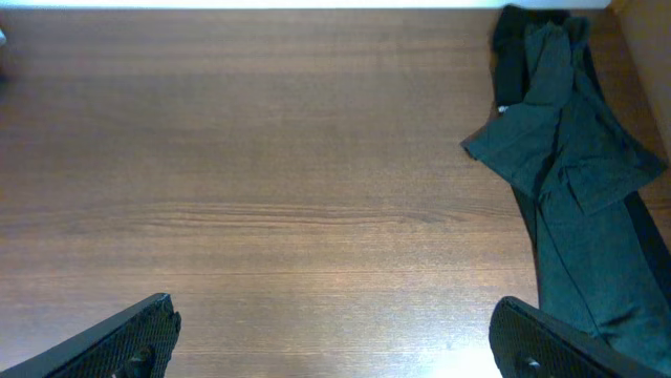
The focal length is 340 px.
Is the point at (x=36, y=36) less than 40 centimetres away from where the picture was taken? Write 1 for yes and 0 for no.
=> 0
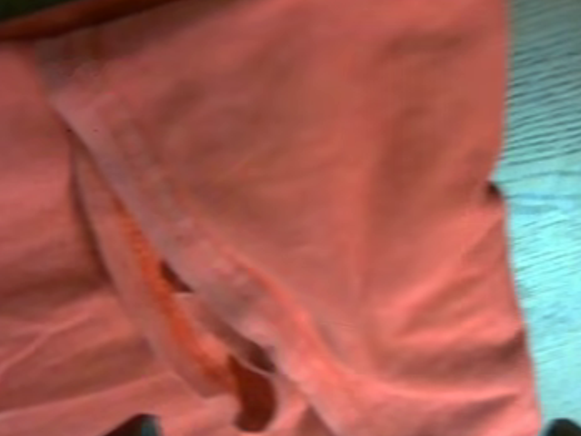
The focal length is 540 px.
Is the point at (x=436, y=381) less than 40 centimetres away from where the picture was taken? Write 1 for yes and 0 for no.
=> 1
